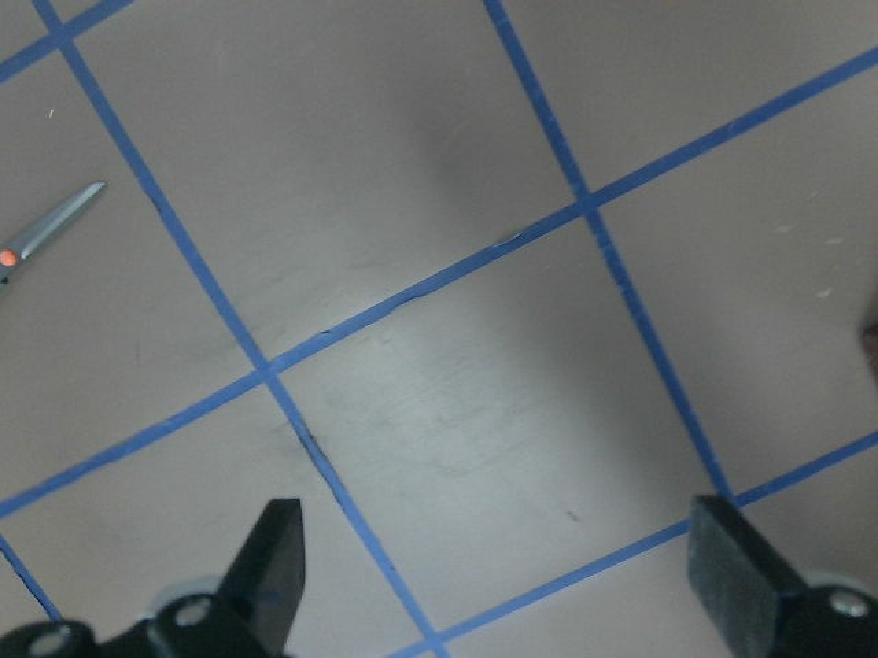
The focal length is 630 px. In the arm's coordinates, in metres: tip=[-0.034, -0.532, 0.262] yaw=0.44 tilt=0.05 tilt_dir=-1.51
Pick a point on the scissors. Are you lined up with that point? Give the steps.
Scissors: at (17, 252)
Where the gripper would land: (469, 355)
Gap right in the image ≈ -0.299 m
Gap up in the image ≈ 0.072 m
Image right, in the arm's axes = (cos(yaw), sin(yaw)) = (cos(0.44), sin(0.44)) = (0.905, 0.426)
Image up, in the arm's axes = (-sin(yaw), cos(yaw)) = (-0.426, 0.905)
Move = gap right * image right + gap up * image up = -0.299 * (0.905, 0.426) + 0.072 * (-0.426, 0.905) = (-0.301, -0.062) m
Target = tip + move = (-0.034, -0.532) + (-0.301, -0.062) = (-0.335, -0.594) m
Length of the move = sqrt((-0.301)^2 + (-0.062)^2) = 0.307 m
Lined up (within 0.02 m)? 0.307 >= 0.02, so no
